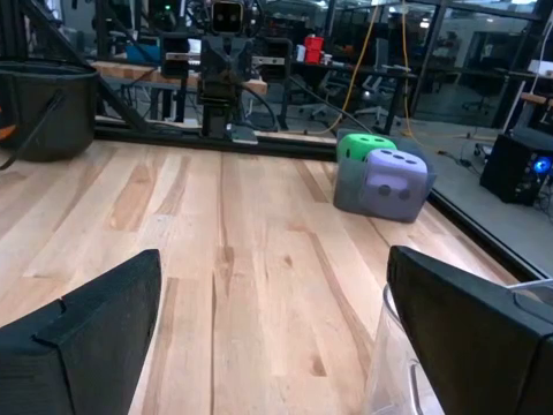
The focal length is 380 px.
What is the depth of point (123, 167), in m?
0.61
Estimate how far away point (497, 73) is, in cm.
449.4
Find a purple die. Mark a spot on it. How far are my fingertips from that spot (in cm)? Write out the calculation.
Where the fingertips would meet: at (283, 267), depth ≈ 10.9 cm
Purple die: at (394, 188), depth ≈ 52.7 cm
Forward = object depth - fingertip depth = 52.7 - 10.9 = 41.8 cm
Right of the fingertips ≈ 19.7 cm
Down from the fingertips ≈ -4.0 cm
Distance = √(forward² + right² + down²) = √(41.8² + 19.7² + (-4.0)²) = 46.4 cm
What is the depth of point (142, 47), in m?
1.78
